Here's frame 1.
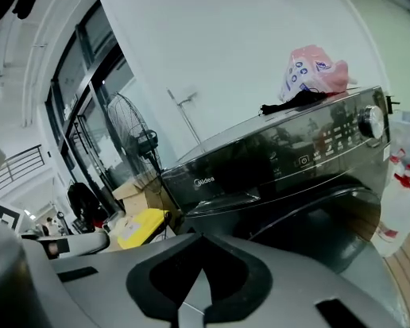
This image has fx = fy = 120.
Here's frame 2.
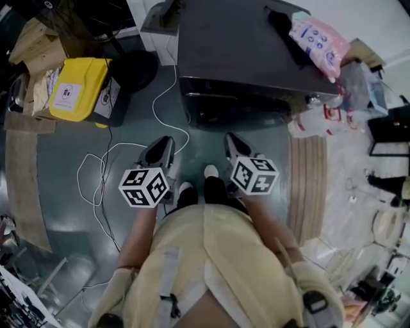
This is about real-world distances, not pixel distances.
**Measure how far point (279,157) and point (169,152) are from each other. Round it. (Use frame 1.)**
99 cm

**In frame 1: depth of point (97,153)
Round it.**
171 cm

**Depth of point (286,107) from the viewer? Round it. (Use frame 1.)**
31 cm

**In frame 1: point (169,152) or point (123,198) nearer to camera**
point (169,152)

